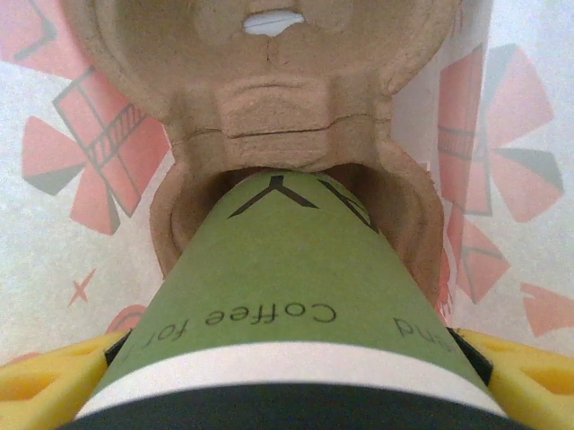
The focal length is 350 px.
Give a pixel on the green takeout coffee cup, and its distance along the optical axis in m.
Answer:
(287,296), 0.060 m

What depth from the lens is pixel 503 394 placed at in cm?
6.5

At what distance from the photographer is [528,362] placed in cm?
7.0

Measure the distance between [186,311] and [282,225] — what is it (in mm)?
30

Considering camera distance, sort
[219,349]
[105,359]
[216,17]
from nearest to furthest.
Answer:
[219,349] → [105,359] → [216,17]

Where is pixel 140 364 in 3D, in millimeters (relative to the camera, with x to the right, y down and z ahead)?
(-22, 23, 54)

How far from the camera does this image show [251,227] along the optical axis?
83 millimetres

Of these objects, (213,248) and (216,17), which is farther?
(216,17)

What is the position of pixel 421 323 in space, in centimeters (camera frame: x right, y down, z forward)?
(2.5, 1.9, 6.2)

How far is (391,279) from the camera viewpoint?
7.2 cm

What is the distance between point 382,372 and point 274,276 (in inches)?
0.99

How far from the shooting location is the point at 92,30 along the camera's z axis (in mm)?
97

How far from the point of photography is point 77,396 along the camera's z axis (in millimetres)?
66

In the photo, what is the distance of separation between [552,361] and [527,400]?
1.7 centimetres

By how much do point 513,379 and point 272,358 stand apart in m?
0.047

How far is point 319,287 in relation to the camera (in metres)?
0.063

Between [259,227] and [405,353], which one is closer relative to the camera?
[405,353]

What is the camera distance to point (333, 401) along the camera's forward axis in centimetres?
4.4
